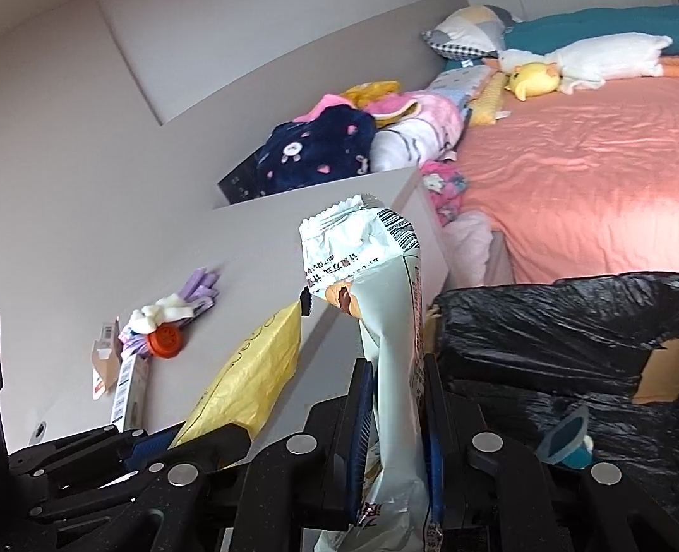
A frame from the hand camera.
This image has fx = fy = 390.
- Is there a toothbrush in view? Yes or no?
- No.
